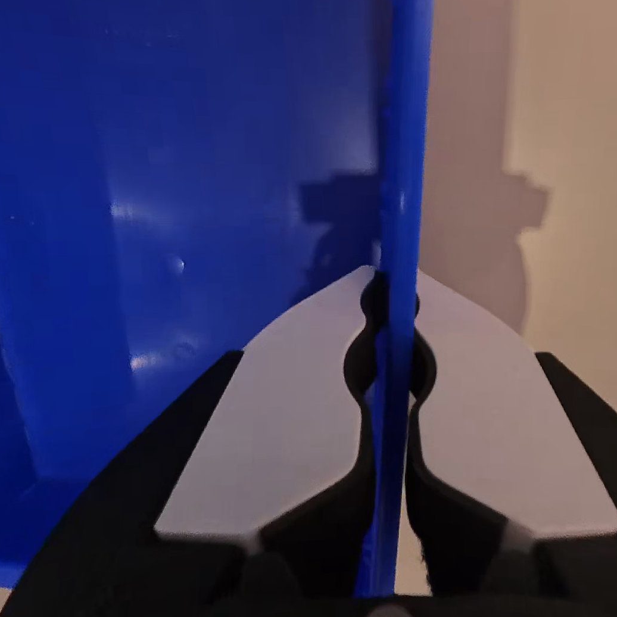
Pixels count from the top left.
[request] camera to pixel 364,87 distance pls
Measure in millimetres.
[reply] It's 172 mm away.
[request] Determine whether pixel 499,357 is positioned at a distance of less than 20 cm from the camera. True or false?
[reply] true
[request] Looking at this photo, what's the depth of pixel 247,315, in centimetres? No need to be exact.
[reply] I'd say 22 cm.
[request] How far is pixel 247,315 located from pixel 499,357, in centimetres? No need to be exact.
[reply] It's about 14 cm.
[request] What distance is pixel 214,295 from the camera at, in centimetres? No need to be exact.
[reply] Maybe 22 cm.
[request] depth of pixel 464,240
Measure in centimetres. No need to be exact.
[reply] About 19 cm from the camera.
